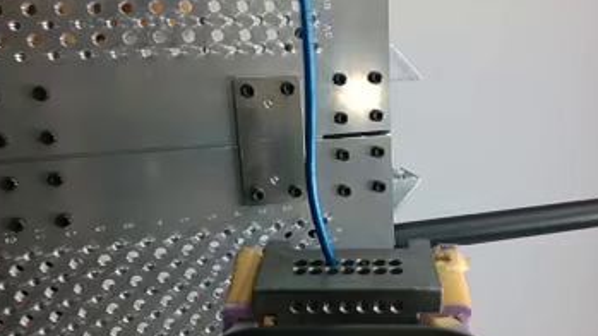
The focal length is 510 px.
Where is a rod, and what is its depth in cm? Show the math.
Location: (544, 216)
Edges: (548, 204), (552, 232)
Size in the image = √((552 - 548)² + (232 - 204)²) = 28 px
True size ≈ 3.0 cm
Depth = focal length × true size / size in the image = 510 × 3.0 / 28 = 54.6 cm
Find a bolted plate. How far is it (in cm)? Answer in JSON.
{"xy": [268, 139], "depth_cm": 40.2}
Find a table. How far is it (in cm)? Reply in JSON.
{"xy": [107, 312], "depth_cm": 40.3}
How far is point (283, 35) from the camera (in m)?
0.391
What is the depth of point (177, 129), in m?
0.387
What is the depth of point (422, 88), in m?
0.443
